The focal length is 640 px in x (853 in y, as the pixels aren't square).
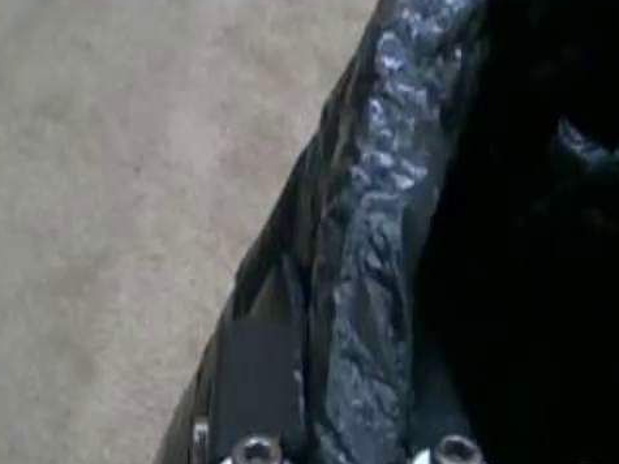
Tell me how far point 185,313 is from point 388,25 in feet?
1.527

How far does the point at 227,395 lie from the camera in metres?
0.105

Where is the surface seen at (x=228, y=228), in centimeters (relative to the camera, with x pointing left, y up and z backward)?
(8.2, 0.2, -64.1)

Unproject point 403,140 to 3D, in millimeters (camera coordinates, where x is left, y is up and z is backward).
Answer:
(-16, 12, -115)

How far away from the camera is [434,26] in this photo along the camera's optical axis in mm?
125

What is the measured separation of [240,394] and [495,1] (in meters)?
0.082

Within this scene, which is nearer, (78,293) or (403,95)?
(403,95)

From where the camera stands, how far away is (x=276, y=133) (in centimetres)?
75.2

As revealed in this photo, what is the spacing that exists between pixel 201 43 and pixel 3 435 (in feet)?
1.539

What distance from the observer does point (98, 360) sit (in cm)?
50.9

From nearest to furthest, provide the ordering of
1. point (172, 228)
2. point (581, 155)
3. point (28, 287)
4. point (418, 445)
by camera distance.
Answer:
1. point (418, 445)
2. point (581, 155)
3. point (28, 287)
4. point (172, 228)

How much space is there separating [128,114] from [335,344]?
0.632m

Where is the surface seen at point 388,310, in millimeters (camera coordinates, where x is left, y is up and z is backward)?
(-13, -10, -103)

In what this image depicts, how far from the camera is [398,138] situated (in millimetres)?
115

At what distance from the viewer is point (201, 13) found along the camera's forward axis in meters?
0.843

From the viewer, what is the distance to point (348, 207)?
11.0cm

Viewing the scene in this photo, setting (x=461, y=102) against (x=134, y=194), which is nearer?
(x=461, y=102)

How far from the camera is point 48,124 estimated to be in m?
0.643

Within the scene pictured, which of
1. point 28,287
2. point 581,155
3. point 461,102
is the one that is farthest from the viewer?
point 28,287

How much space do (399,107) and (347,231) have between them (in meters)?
0.022

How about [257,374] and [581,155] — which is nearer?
[257,374]

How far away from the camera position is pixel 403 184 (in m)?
0.112

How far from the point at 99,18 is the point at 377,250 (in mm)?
739
